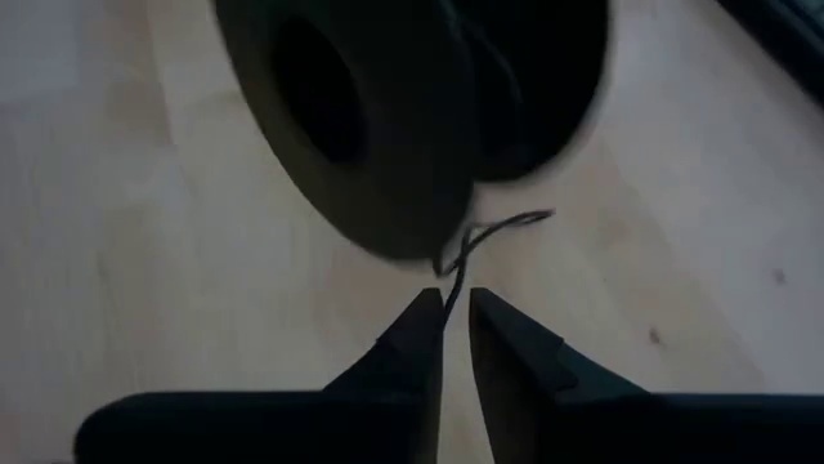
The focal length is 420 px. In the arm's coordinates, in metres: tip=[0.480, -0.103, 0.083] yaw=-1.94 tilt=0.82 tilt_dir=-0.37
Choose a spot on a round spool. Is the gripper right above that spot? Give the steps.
Round spool: pixel (365, 160)
Spot straight below the gripper: (455, 304)
Offset right in the picture ≈ -0.019 m
Offset up in the picture ≈ 0.011 m
Picture right, in the arm's axes = (cos(yaw), sin(yaw)) = (cos(-1.94), sin(-1.94)) = (-0.361, -0.933)
Picture up, in the arm's axes = (-sin(yaw), cos(yaw)) = (0.933, -0.361)
Move = offset right * picture right + offset up * picture up = -0.019 * (-0.361, -0.933) + 0.011 * (0.933, -0.361) = (0.017, 0.014) m
Goal = tip + move = (0.480, -0.103) + (0.017, 0.014) = (0.497, -0.089) m
Distance to move = sqrt(0.017^2 + 0.014^2) = 0.022 m
Lined up (within 0.02 m)? 0.022 >= 0.02, so no
